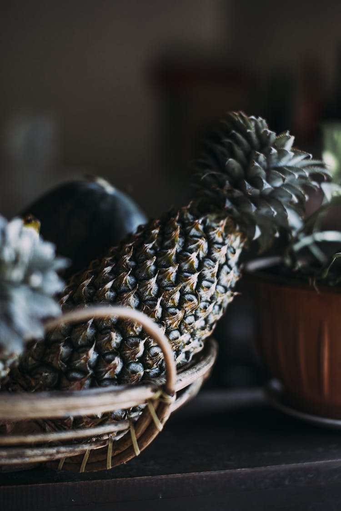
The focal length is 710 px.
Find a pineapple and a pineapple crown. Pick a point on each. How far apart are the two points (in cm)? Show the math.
Pineapple: at (179, 264), depth ~ 57.5 cm
Pineapple crown: at (257, 177), depth ~ 60.7 cm
Difference in the image plane ~ 10.0 cm
Depth difference = 60.7 - 57.5 = 3.2 cm
Total distance = sqrt(difference in the image plane**2 + depth difference**2) = sqrt(10.0**2 + 3.2**2) = 10.5 cm
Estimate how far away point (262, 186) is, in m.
0.602
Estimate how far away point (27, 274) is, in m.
0.480
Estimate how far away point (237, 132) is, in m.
0.614
